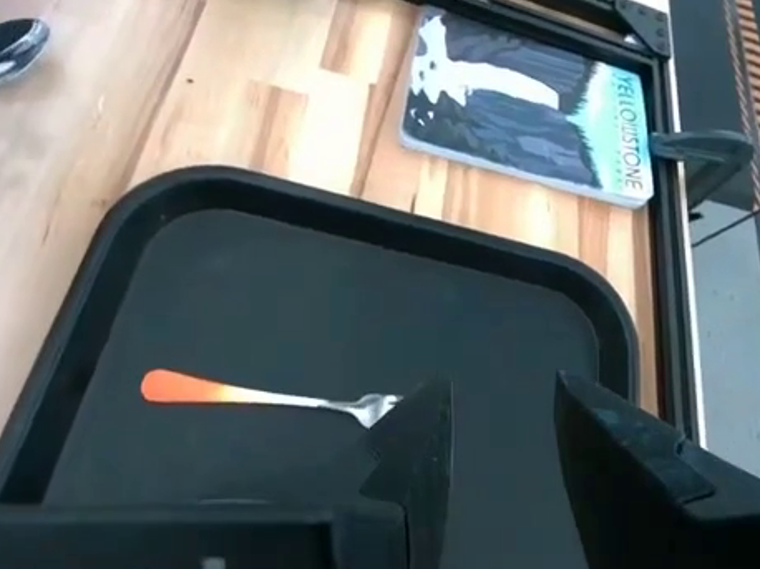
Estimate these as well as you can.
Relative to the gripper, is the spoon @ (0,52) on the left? Yes.
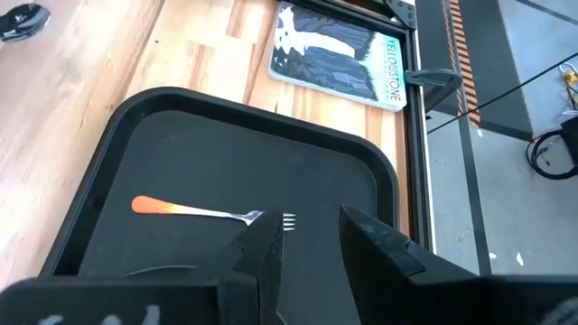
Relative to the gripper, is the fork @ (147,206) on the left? Yes.
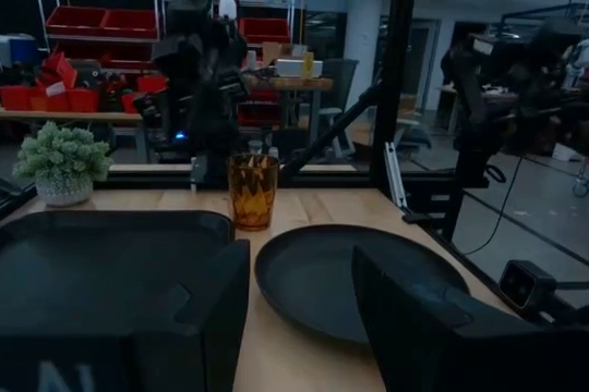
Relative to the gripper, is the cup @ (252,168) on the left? Yes.
